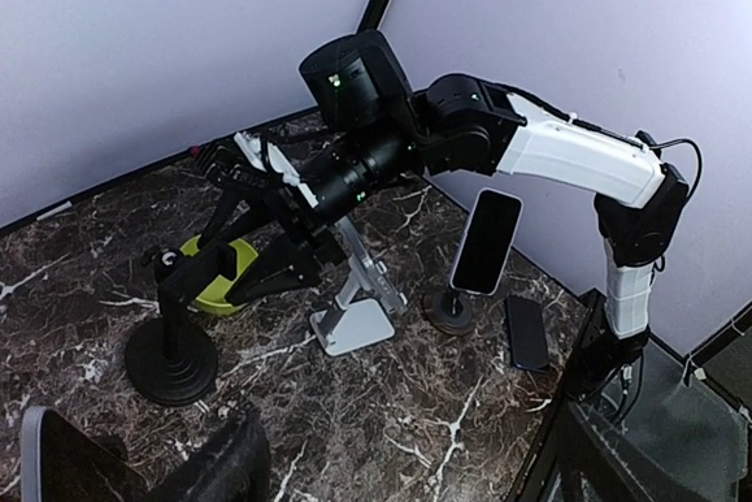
I'd like the real length of the phone at pixel <495, 216>, please. No need to be exact.

15 cm

Let me know the depth of the phone at pixel <495, 216>. No need to be exact.

62 cm

From the phone at pixel <495, 216>, how far is the clamp stand at pixel <448, 312>? No need to be exact.

17 cm

